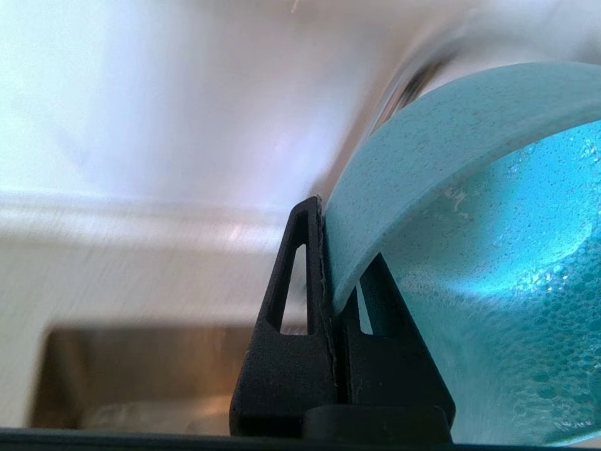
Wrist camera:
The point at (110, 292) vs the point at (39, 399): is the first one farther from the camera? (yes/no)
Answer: yes
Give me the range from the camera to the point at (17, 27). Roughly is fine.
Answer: About 0.28 meters from the camera.
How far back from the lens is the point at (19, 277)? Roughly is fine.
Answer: Estimated at 0.36 meters.
